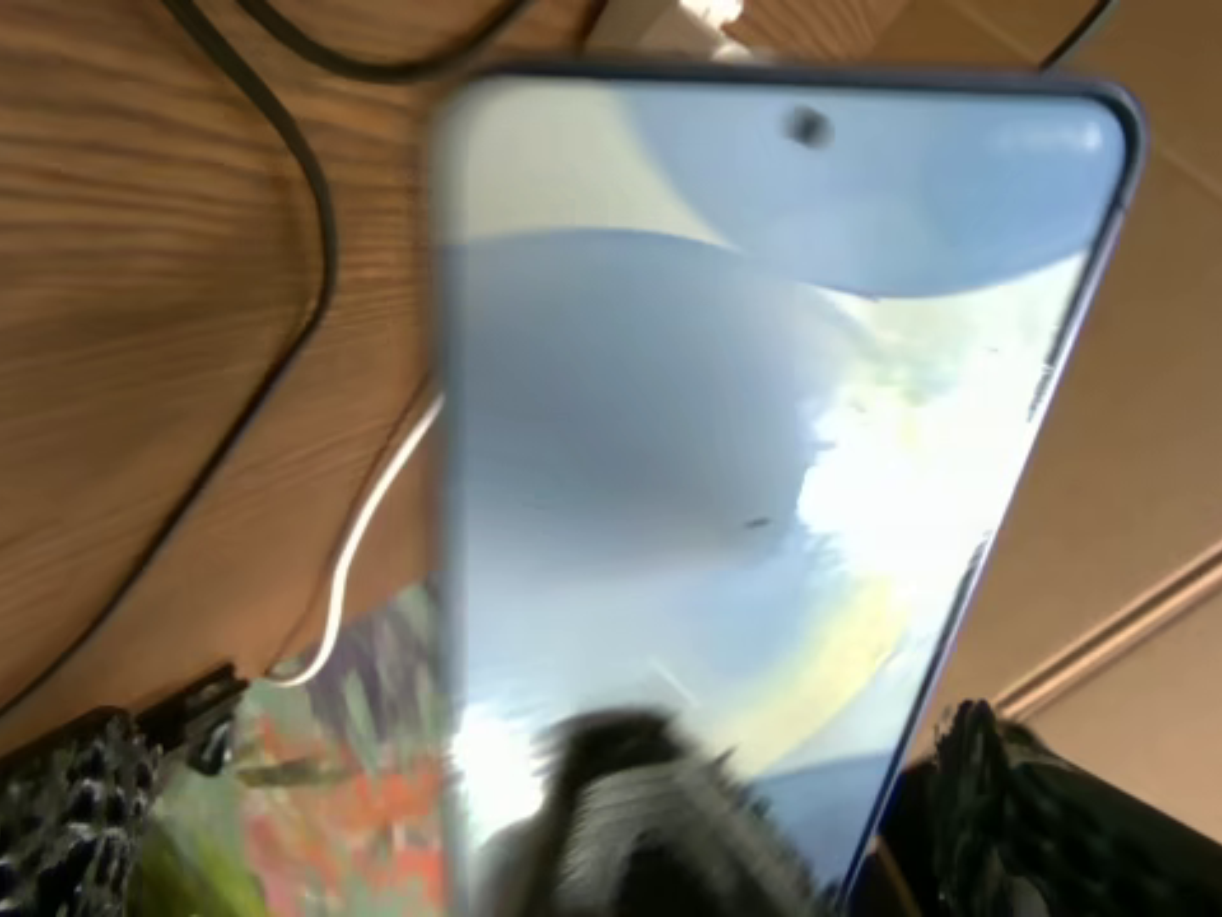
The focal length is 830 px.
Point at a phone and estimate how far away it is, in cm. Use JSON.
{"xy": [772, 255], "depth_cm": 8.7}
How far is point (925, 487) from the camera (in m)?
0.11
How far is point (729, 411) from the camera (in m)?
0.10
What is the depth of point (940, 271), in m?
0.09
